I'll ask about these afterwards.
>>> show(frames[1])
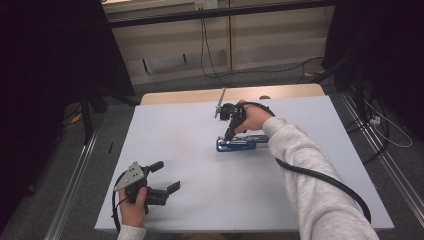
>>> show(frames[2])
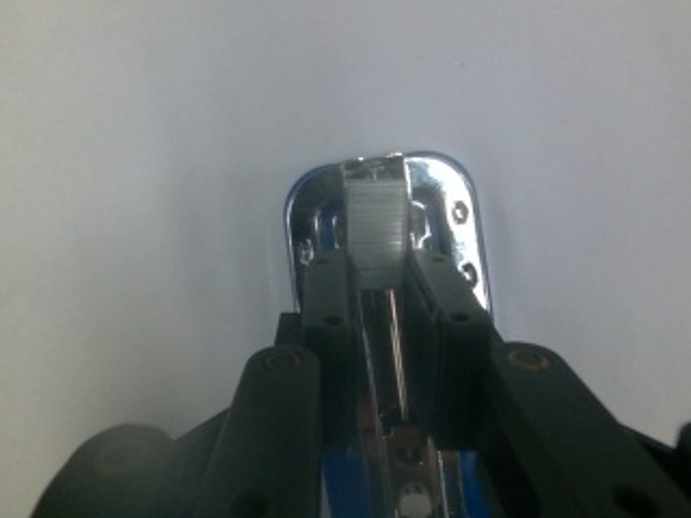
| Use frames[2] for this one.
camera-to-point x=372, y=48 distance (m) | 0.15 |
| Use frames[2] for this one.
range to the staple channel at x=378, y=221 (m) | 0.09 |
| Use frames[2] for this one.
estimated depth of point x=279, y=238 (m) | 0.15 |
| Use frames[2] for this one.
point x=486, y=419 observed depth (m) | 0.07 |
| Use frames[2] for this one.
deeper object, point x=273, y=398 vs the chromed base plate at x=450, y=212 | chromed base plate at x=450, y=212 |
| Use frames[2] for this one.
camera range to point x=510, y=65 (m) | 0.14 |
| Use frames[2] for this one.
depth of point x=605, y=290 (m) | 0.14 |
